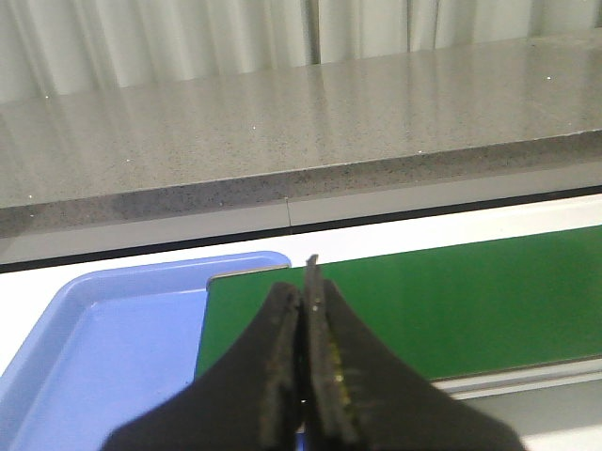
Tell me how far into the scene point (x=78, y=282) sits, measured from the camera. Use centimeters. 52.4 cm
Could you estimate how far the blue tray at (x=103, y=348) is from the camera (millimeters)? 469 mm
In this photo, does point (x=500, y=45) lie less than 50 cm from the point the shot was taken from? no
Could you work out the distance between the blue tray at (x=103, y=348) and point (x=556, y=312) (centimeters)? 41.5 cm
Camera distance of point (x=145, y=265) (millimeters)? 545 mm
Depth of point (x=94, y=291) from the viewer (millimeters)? 531 mm
